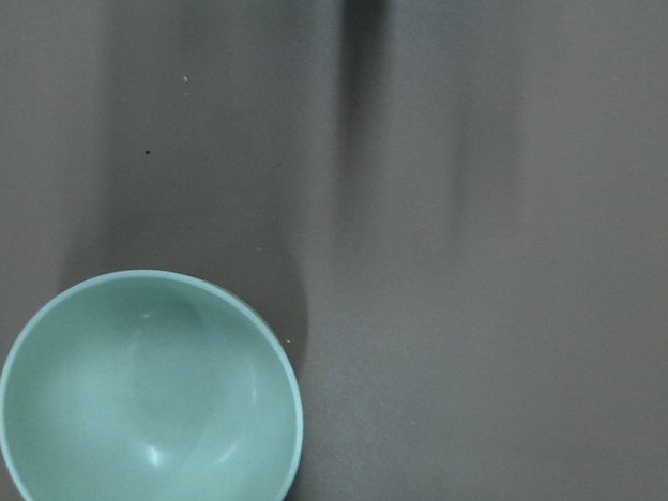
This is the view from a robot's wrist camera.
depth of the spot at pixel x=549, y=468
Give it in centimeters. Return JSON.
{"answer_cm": 27.9}
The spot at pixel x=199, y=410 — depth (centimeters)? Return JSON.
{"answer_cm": 27.5}
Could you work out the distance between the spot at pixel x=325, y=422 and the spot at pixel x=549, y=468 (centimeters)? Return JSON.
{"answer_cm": 12.9}
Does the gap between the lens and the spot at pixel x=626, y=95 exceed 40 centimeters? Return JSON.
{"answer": false}
